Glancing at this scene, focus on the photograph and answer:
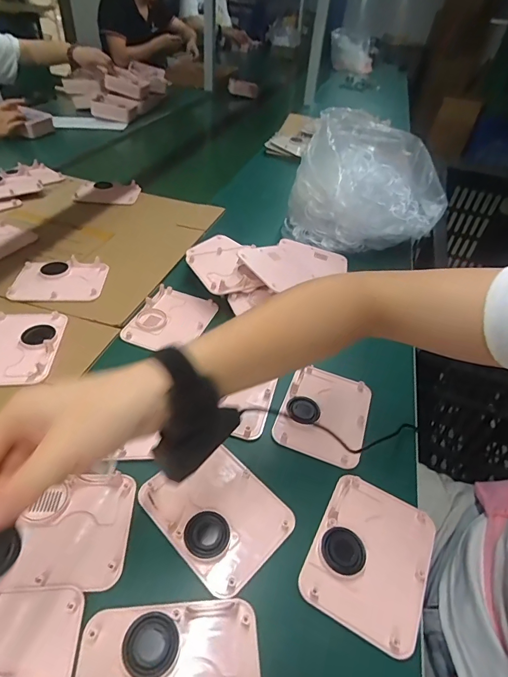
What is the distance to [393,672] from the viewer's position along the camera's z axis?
0.31 m

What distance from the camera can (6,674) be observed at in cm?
26.3

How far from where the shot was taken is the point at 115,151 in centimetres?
122.5

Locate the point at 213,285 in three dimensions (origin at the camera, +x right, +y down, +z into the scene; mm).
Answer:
(-57, -75, 547)

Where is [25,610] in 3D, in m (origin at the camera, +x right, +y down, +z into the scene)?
(-0.170, 0.202, 0.290)

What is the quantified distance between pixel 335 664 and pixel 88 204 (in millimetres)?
821

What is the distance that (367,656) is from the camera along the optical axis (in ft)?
1.04

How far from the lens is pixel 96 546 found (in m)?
0.33

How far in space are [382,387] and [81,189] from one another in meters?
0.73

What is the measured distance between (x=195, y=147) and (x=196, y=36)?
116.1 centimetres

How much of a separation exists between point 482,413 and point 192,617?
1.629ft

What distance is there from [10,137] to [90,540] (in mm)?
1160

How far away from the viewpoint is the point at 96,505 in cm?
35.2

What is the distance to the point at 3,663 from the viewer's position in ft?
0.88

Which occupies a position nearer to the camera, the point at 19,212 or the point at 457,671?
the point at 457,671

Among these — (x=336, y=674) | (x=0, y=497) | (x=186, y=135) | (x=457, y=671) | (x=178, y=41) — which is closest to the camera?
(x=0, y=497)

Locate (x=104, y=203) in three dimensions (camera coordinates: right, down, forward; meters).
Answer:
(-0.306, -0.276, 0.799)

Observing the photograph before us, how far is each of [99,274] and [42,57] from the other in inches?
46.40

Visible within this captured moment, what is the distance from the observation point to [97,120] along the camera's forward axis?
1263 mm

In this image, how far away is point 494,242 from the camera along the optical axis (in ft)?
3.42

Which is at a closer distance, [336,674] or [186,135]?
[336,674]

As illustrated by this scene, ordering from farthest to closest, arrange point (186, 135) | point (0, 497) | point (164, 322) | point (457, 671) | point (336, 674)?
point (186, 135) → point (164, 322) → point (457, 671) → point (336, 674) → point (0, 497)

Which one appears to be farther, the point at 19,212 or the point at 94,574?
the point at 19,212
